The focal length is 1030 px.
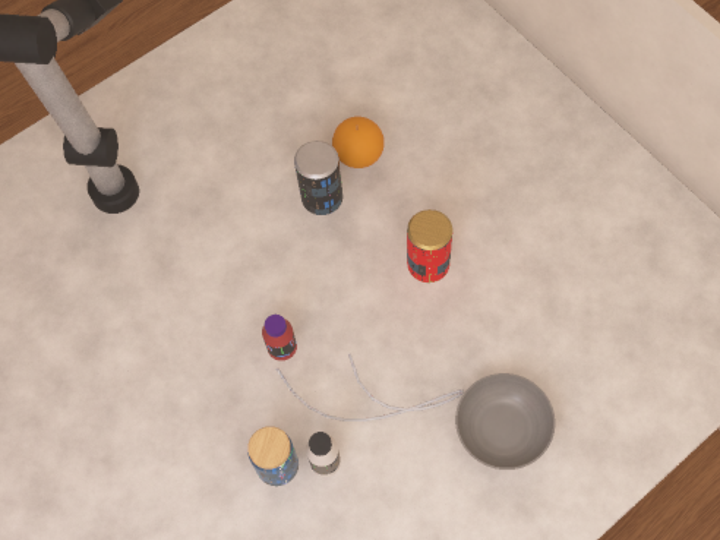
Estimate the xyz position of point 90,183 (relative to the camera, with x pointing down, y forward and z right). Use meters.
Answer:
(-0.134, 1.638, -0.417)

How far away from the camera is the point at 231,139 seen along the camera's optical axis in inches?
67.07

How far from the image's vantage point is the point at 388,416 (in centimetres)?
148.9

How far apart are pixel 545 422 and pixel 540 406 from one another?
0.080ft

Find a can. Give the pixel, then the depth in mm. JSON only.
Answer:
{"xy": [429, 245], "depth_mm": 1471}

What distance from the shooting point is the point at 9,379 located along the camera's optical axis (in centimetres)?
154.3

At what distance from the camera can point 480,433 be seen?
57.90 inches

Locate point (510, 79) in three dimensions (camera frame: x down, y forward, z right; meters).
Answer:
(-0.322, 1.734, 0.254)

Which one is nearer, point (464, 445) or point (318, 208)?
point (464, 445)

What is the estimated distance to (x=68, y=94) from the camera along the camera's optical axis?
54.33 inches

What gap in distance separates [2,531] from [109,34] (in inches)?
58.19

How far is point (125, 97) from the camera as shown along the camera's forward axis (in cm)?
174.6

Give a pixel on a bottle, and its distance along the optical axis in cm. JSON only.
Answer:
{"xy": [278, 338], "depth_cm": 147.2}

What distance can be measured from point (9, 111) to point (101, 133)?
109.7cm

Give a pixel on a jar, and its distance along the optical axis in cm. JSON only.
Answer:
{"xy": [272, 455], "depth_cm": 136.7}

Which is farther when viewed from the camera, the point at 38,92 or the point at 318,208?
the point at 318,208

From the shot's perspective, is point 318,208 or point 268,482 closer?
point 268,482

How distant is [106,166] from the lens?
153.4cm

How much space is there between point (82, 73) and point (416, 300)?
4.365 ft

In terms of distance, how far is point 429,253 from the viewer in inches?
58.41
